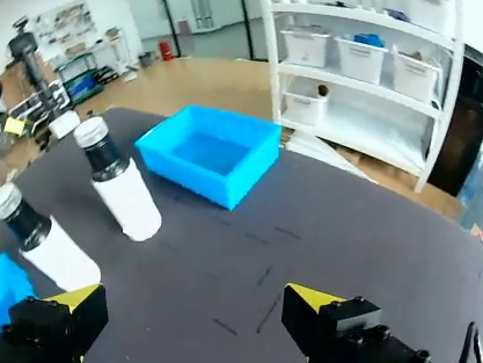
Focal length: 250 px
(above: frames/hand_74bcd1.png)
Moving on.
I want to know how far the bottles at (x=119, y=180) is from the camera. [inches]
11.0
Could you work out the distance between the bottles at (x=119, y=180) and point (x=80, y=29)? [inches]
185.1
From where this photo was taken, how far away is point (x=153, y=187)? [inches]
17.8
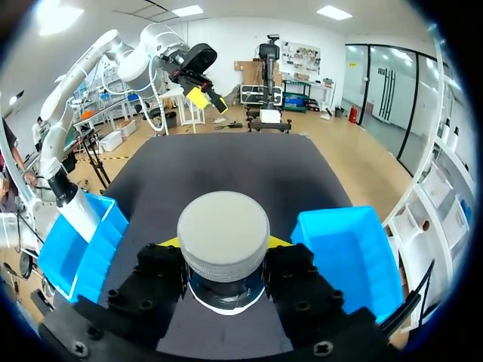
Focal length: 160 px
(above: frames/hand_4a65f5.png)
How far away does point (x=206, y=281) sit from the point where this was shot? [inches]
3.0
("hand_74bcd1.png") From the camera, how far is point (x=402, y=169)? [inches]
53.9
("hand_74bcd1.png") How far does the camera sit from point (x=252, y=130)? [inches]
18.6
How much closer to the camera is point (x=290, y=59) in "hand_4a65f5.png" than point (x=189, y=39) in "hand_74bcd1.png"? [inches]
31.0
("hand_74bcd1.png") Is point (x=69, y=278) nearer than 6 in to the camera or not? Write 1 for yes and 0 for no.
0
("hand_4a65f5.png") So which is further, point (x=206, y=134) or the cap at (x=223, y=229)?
point (x=206, y=134)
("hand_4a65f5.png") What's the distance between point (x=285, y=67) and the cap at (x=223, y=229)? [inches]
173.8
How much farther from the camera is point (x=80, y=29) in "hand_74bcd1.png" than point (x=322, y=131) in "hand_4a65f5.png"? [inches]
20.7
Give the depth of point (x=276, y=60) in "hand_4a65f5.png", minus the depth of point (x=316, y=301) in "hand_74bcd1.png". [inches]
67.9
